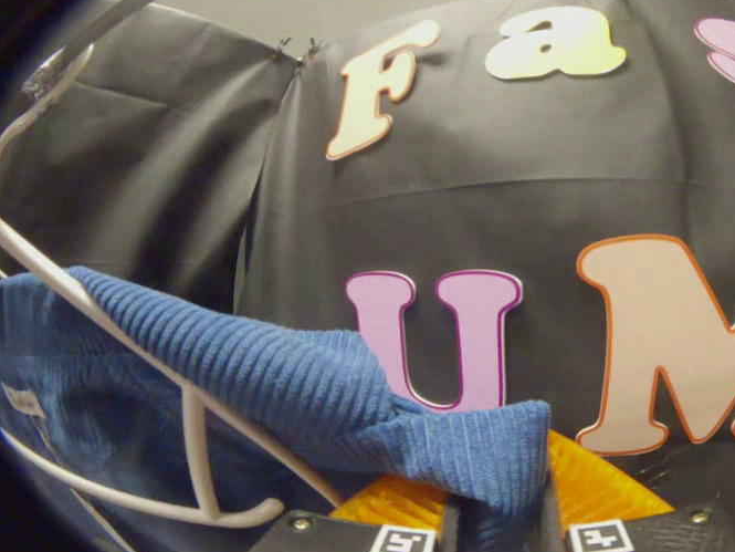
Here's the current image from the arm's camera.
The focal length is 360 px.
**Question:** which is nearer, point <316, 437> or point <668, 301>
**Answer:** point <316, 437>

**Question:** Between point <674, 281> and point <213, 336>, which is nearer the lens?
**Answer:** point <213, 336>

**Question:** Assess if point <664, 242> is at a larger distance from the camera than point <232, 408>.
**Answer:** yes

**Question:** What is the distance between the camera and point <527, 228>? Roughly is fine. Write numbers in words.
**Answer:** sixteen inches

